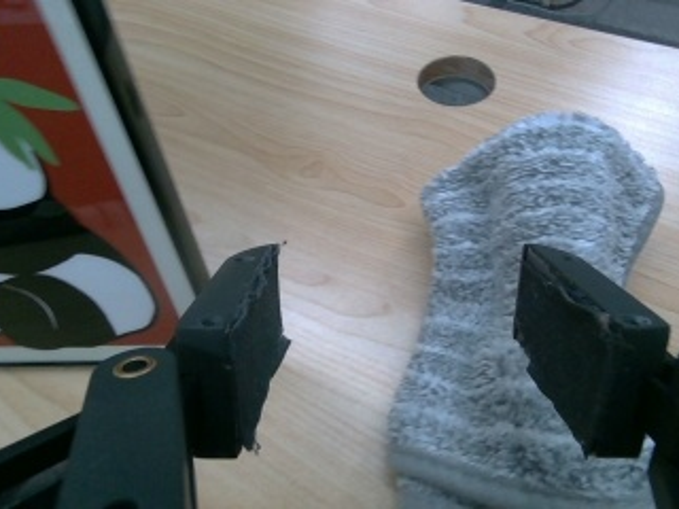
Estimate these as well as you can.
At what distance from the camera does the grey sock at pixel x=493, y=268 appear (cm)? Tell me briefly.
The grey sock at pixel x=493, y=268 sits 18.0 cm from the camera.
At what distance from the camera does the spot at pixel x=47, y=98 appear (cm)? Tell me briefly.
The spot at pixel x=47, y=98 sits 14.7 cm from the camera.
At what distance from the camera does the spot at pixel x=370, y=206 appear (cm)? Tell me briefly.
The spot at pixel x=370, y=206 sits 24.9 cm from the camera.
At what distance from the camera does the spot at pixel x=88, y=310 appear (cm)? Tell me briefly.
The spot at pixel x=88, y=310 sits 20.5 cm from the camera.
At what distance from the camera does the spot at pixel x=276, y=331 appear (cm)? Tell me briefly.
The spot at pixel x=276, y=331 sits 9.6 cm from the camera.
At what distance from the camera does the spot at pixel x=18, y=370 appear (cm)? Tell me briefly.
The spot at pixel x=18, y=370 sits 22.6 cm from the camera.
